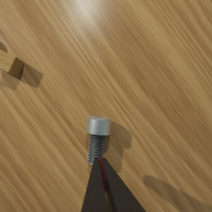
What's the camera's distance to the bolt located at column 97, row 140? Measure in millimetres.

165 millimetres

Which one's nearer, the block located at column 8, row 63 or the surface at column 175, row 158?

the block located at column 8, row 63

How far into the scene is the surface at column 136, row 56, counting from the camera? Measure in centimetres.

19.6 centimetres

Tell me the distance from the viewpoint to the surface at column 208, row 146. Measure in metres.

0.210 metres

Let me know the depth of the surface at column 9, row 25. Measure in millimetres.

171 millimetres

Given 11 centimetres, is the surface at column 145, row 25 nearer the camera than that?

no

